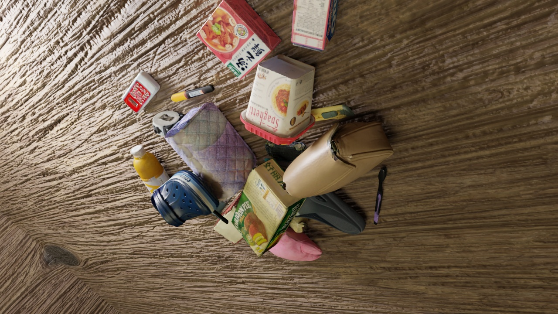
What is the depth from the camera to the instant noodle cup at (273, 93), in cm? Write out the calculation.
Edge pixels: (277, 55), (277, 144)
Actual span parallel to the image plane ≈ 15.8 cm
Span in pixels = 144 - 55 = 89 px
Focal length ≈ 400 px
Depth = focal length × actual span / span in pixels = 400 × 15.8 / 89 = 71.0 cm
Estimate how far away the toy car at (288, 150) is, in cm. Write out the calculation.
Edge pixels: (265, 147), (306, 147)
Actual span parallel to the image plane ≈ 8.7 cm
Span in pixels = 306 - 265 = 41 px
Depth = focal length × actual span / span in pixels = 400 × 8.7 / 41 = 84.9 cm
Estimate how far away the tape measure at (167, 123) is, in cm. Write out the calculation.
Edge pixels: (176, 111), (155, 133)
Actual span parallel to the image plane ≈ 7.0 cm
Span in pixels = √((176 - 155)² + (133 - 111)²) = 30 px
Depth = focal length × actual span / span in pixels = 400 × 7.0 / 30 = 93.3 cm
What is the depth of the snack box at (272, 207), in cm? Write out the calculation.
Edge pixels: (247, 243), (303, 199)
Actual span parallel to the image plane ≈ 15.7 cm
Span in pixels = √((303 - 247)² + (243 - 199)²) = 71 px
Depth = focal length × actual span / span in pixels = 400 × 15.7 / 71 = 88.5 cm
